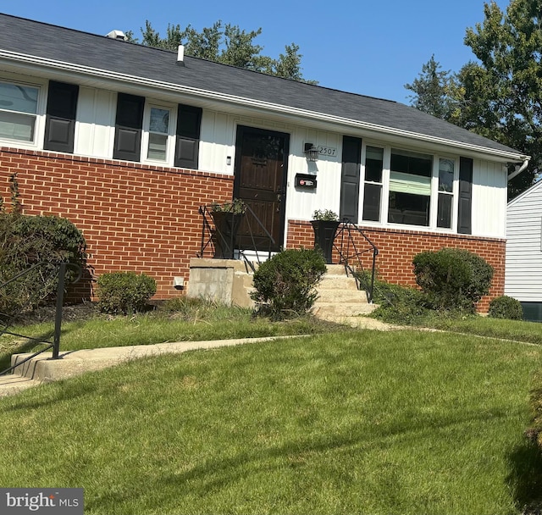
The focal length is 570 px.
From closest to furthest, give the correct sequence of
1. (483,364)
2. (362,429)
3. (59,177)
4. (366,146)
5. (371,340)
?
(362,429) → (483,364) → (371,340) → (59,177) → (366,146)

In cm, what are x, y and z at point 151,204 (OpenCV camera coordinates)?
(-212, -94, 1006)

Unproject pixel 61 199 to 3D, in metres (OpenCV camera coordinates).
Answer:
(-3.45, -0.95, 9.34)

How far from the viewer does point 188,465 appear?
3.30 metres

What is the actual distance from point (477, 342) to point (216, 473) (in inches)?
143

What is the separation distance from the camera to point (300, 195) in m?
11.5

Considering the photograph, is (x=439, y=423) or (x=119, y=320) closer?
(x=439, y=423)

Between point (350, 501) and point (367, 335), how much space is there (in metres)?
3.45

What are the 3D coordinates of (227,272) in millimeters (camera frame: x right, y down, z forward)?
(-729, 248, 9492)

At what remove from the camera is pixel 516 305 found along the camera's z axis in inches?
512

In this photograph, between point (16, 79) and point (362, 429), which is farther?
point (16, 79)

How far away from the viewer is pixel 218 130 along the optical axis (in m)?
10.6

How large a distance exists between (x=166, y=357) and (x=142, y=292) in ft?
10.4

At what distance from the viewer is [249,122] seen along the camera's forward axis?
36.0ft

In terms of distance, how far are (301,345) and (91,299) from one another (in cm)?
493

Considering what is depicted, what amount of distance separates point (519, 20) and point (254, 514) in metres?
28.2

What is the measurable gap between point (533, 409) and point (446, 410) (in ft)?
3.96

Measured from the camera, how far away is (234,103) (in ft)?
33.7

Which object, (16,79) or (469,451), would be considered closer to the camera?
(469,451)

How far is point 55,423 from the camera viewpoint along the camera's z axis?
409cm

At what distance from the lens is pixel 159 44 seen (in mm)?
35906

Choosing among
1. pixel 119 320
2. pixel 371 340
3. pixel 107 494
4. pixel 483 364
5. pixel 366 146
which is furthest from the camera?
pixel 366 146

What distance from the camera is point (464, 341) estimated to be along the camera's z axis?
19.2 ft
